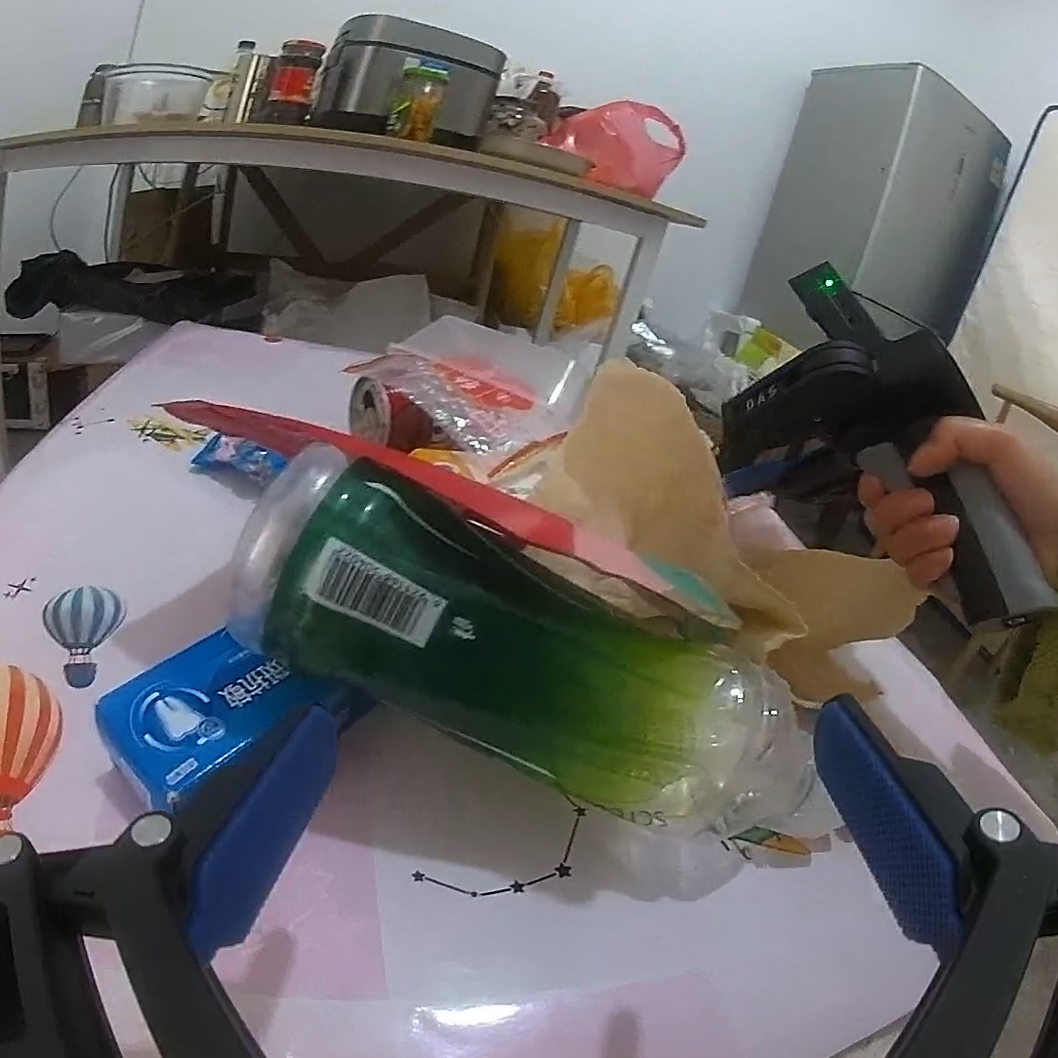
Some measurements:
If the arm must grab whichever item is horizontally nearer the left edge of the image, which does it take, the blue tissue pack or the green bottle @ column 365, row 582? Answer in JSON.
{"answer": "the blue tissue pack"}

If a robot asked for the rightmost of the green bottle @ column 365, row 582 and the blue tissue pack picked the green bottle @ column 365, row 582, did it make a mistake? Answer in JSON.
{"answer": "no"}

